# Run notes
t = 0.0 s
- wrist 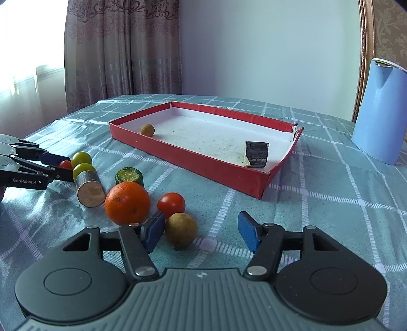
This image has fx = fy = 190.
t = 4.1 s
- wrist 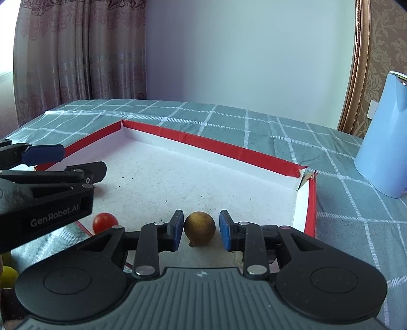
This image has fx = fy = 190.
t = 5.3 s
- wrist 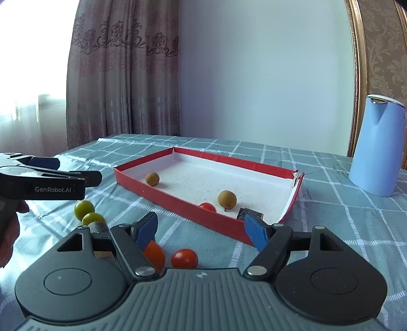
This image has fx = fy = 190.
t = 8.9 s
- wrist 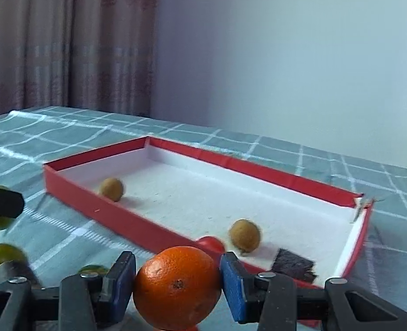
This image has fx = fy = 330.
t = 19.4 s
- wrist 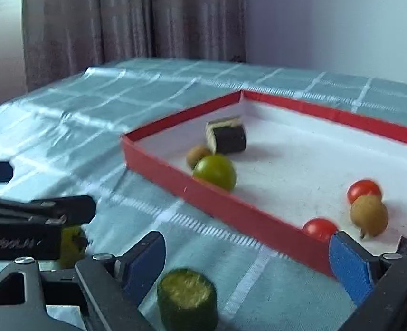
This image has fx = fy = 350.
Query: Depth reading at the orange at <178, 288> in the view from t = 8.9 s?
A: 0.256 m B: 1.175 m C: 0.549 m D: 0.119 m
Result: D
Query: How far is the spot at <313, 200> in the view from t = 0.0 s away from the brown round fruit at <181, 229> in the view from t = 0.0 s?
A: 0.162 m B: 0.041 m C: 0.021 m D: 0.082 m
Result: A
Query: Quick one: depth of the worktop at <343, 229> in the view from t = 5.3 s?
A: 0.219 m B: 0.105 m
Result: A
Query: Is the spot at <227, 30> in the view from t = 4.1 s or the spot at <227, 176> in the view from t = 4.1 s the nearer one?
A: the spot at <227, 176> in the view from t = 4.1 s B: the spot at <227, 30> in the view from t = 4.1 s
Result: A
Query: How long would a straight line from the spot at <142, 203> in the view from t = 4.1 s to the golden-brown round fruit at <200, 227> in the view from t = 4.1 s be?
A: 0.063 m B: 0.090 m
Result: B
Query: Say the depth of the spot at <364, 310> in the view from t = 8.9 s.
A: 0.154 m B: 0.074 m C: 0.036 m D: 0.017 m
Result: B
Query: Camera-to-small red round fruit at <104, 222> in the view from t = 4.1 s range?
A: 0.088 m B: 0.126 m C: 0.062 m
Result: B
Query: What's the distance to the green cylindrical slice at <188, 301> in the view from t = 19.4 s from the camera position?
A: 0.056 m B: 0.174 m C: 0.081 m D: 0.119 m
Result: B
